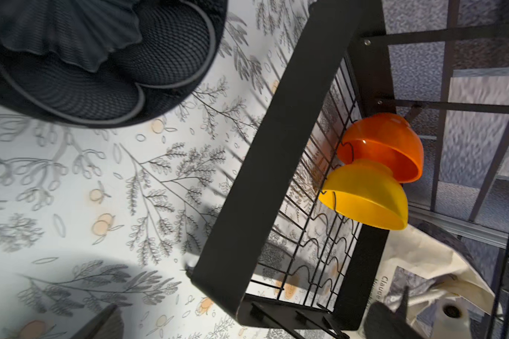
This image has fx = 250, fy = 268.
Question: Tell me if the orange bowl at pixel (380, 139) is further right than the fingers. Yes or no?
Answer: yes

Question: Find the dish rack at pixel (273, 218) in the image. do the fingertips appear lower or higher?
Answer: The fingertips are lower in the image.

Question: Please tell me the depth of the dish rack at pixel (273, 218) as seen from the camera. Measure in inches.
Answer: I'd estimate 6.6 inches.

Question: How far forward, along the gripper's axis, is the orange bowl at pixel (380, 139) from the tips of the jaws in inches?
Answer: 8.6 inches or so.

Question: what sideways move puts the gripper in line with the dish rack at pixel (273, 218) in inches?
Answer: About 0.8 inches right.

